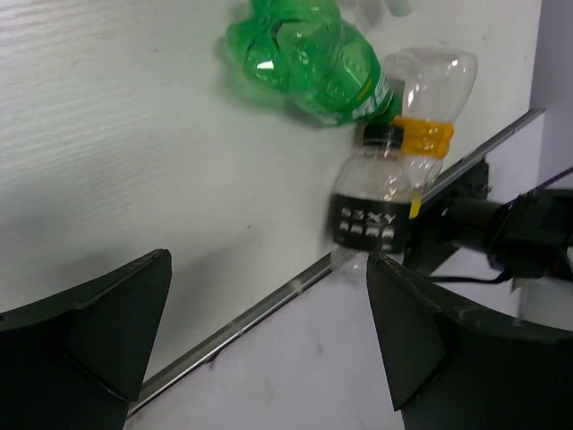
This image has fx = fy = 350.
[INFO] L/R offset from the jaws to the metal edge rail near (208, 349): 5.0 centimetres left
[INFO] left/right shift for the green bottle: 1.3 centimetres right
[INFO] tool tip to the metal edge rail near (208, 349) along axis: 1.0 centimetres
[INFO] forward distance from the jaw tips along the approach axis to the green bottle: 9.4 centimetres
